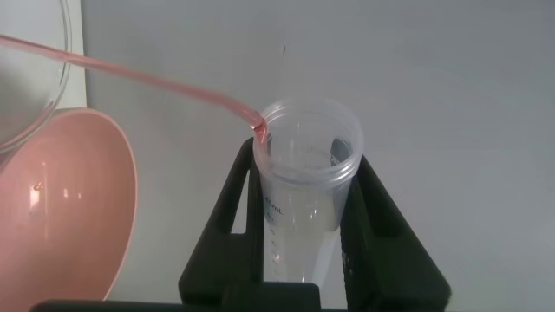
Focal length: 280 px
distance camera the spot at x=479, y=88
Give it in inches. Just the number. 11.5
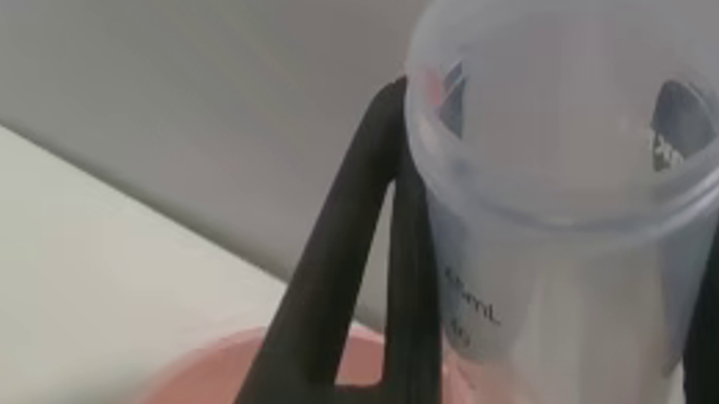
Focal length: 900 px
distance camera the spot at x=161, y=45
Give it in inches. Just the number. 11.7
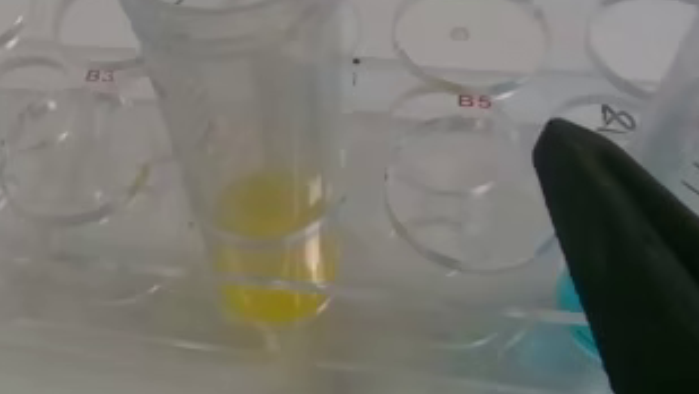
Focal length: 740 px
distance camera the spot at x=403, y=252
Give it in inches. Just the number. 7.6
